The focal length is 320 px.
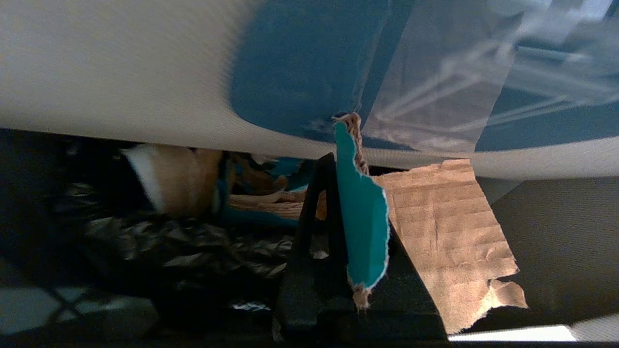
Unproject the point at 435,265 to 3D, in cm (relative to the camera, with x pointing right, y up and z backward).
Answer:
(4.0, -2.8, -10.0)

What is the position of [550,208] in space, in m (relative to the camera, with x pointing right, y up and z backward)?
(0.176, -0.023, -0.229)

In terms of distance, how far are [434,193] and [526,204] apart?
18.7 cm

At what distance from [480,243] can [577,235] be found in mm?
164

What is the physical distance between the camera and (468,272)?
98 mm

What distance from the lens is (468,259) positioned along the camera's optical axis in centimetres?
10.1

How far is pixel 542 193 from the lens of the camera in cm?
23.6

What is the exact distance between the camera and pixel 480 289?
9.5 centimetres

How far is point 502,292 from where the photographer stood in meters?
0.094

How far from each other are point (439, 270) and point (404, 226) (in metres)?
0.017

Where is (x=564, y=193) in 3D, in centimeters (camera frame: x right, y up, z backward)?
(18.0, -1.1, -22.1)

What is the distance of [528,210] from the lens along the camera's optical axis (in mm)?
247

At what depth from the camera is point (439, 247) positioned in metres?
0.103

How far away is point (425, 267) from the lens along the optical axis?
0.100 m

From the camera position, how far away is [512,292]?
94mm
